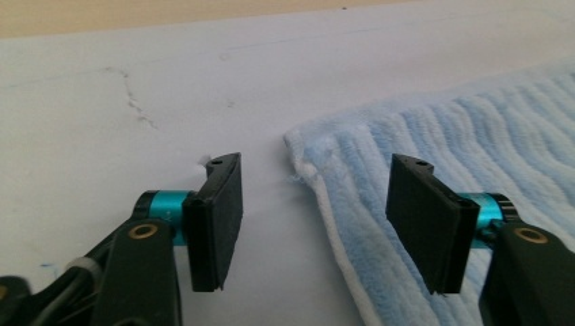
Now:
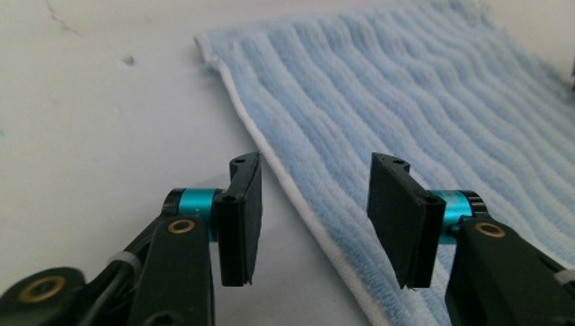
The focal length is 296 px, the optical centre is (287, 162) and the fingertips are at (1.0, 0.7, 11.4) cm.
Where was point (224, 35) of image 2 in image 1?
[318, 131]
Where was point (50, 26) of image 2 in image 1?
[125, 115]
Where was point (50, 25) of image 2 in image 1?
[126, 113]
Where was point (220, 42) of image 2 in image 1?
[314, 141]
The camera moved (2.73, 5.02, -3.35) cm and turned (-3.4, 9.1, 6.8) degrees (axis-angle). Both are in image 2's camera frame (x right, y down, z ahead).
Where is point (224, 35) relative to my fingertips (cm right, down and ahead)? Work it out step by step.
Match in image 1: (318, 131)
Lens distortion: small
Without the rotation = (318, 131) rotated by (3.4, -9.1, -6.8) degrees = (266, 113)
Shift in y = 113 − 35 = 78 px
Pixels from centre = 113 − 162 = -49 px
Depth = (focal length × move down − pixels from centre × move ahead) ÷ shift = (296 × 5.02 − (-49) × (-3.35)) ÷ 78 = (1485.92 − 164.15) ÷ 78 = 1321.77 ÷ 78 = 16.9 cm
Right of the camera = (x − centre x) × depth ÷ focal length = (224 − 287) × 16.9 ÷ 296 = -3.6 cm
Down from the camera = (y − centre y) × depth ÷ focal length = (35 − 162) × 16.9 ÷ 296 = -7.3 cm
From the fingertips = (right, down, depth) − fingertips = (-3.6, -7.3, 16.9) − (1.0, 0.7, 11.4) = (-4.6, -8.0, 5.5) cm
Between the fingers? no
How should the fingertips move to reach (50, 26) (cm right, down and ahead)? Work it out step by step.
Match in image 1: (125, 115)
Lens distortion: small
Without the rotation = (125, 115) rotated by (3.4, -9.1, -6.8) degrees = (49, 116)
Shift in y = 116 − 26 = 90 px
Pixels from centre = 116 − 162 = -46 px
Depth = (focal length × move down − pixels from centre × move ahead) ÷ shift = (296 × 5.02 − (-46) × (-3.35)) ÷ 90 = (1485.92 − 154.1) ÷ 90 = 1331.82 ÷ 90 = 14.8 cm
Right of the camera ≈ -12.0 cm
Down from the camera ≈ -7.0 cm
From the fingertips = (right, down, depth) − fingertips = (-12.0, -7.0, 14.8) − (1.0, 0.7, 11.4) = (-13.0, -7.7, 3.4) cm
Between the fingers? no
